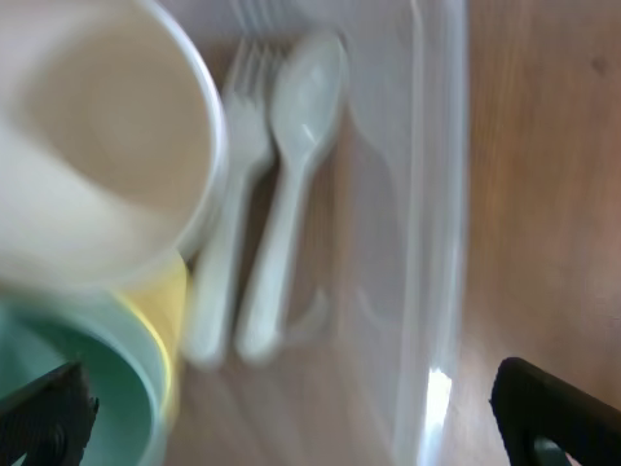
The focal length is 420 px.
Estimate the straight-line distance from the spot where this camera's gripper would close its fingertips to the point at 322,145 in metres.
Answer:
0.132

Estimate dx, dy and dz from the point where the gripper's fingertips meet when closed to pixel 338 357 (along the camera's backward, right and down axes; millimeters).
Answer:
(-150, 20, 39)

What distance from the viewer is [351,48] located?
7.53 inches

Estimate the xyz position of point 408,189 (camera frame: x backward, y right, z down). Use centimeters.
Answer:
(-21.6, 5.0, -2.2)

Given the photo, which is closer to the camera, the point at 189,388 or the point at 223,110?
the point at 223,110

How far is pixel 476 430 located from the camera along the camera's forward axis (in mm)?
275

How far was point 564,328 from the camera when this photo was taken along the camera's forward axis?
0.256 metres

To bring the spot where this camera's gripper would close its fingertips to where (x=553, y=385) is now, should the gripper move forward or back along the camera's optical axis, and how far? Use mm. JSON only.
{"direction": "back", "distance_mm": 17}

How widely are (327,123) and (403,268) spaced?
3.48 inches

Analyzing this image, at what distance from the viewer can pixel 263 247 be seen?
216 mm

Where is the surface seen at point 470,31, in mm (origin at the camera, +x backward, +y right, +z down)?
(-195, 73, -93)

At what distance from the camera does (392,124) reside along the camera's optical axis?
0.671ft

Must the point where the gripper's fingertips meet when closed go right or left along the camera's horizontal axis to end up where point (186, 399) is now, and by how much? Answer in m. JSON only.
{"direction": "left", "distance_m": 0.069}

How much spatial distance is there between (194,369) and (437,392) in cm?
14.8

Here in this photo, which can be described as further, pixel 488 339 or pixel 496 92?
pixel 488 339

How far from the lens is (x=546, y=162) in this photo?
0.220 metres

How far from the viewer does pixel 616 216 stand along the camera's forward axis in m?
0.235

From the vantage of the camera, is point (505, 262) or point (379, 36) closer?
point (379, 36)

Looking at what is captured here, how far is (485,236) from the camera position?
230mm

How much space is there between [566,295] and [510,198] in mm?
74

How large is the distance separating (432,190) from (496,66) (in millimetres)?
65

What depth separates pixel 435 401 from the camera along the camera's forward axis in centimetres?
26.4

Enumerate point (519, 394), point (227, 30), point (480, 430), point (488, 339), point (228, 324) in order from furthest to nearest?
point (480, 430) → point (488, 339) → point (228, 324) → point (227, 30) → point (519, 394)

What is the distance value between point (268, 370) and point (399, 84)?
0.556ft

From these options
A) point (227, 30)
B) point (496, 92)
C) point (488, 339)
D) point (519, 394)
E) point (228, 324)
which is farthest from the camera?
point (488, 339)

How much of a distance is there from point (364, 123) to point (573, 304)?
0.551ft

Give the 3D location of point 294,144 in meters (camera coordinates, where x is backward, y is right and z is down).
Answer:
(-0.196, -0.008, -0.041)
